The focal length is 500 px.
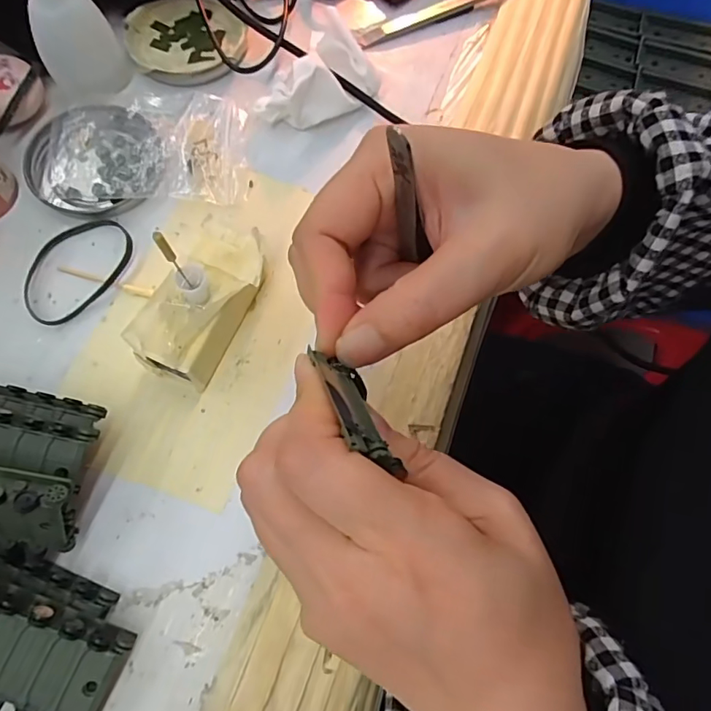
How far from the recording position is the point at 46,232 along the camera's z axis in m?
0.296

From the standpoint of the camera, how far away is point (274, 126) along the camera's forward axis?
32.9 centimetres

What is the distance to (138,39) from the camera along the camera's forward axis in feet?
1.143

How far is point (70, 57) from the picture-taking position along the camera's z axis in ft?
0.986

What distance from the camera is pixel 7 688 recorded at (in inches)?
8.08

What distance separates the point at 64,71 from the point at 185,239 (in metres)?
0.150

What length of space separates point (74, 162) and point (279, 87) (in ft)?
0.443

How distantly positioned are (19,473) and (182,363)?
7.9 cm

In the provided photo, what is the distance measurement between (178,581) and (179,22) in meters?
0.366

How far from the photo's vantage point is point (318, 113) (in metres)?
0.323

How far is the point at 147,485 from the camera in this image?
25.1cm

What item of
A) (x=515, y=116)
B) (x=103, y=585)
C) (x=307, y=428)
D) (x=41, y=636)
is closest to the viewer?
(x=307, y=428)

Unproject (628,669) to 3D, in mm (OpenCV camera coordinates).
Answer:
(90, 103, 165)

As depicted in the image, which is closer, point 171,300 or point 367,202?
point 367,202

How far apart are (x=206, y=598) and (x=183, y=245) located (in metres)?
0.174

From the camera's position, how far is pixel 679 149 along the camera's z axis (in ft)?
0.595

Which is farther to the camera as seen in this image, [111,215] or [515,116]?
[515,116]

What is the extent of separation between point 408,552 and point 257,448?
0.055m

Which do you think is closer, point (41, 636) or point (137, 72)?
point (41, 636)

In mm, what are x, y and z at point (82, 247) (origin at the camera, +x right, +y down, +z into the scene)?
(-159, -63, 294)

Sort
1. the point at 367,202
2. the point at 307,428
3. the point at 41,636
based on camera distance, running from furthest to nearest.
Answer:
the point at 41,636
the point at 367,202
the point at 307,428

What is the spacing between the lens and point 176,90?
0.322 metres

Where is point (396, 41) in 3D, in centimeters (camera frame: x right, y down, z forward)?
(2.9, -22.4, 35.9)
